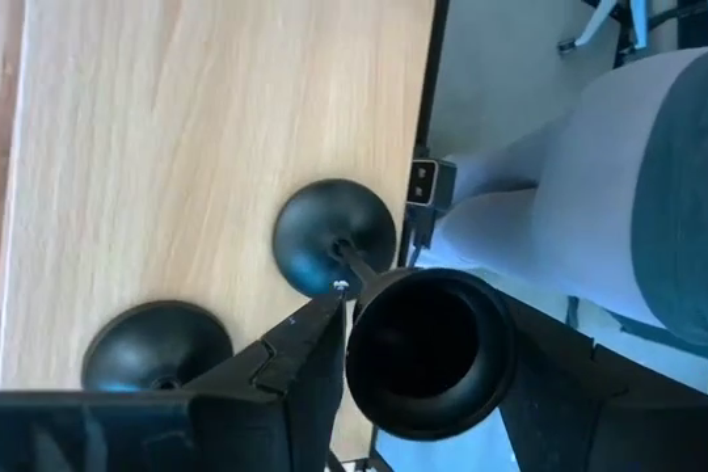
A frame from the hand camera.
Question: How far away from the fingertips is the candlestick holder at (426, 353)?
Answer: Approximately 0.025 metres.

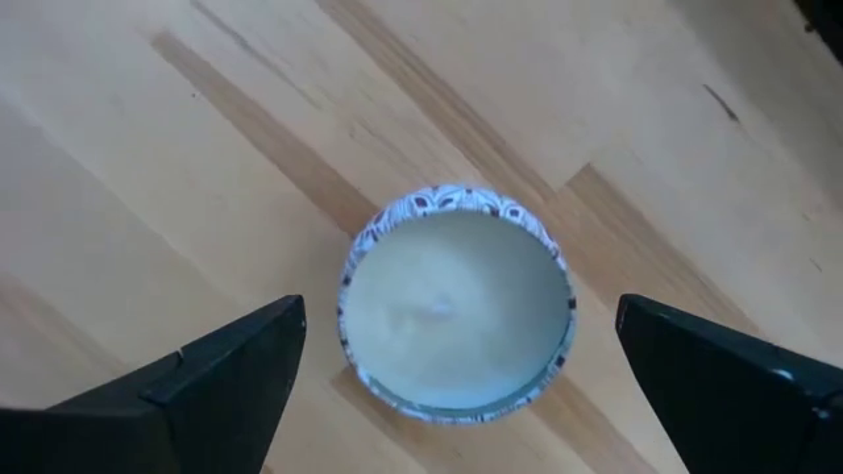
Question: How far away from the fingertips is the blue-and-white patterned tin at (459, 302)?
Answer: Approximately 0.006 metres.

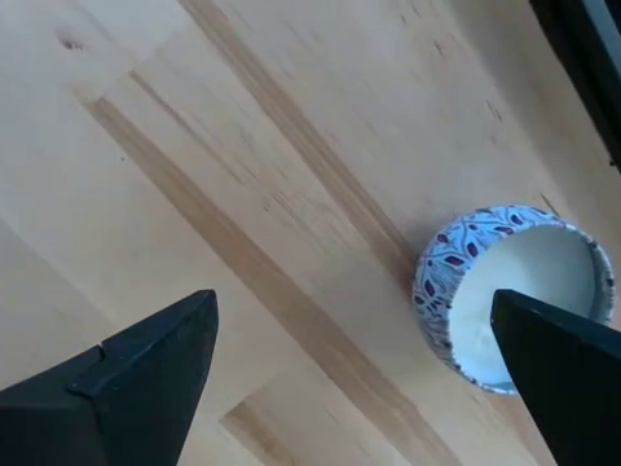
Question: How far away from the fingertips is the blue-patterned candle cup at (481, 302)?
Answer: Approximately 0.049 metres.

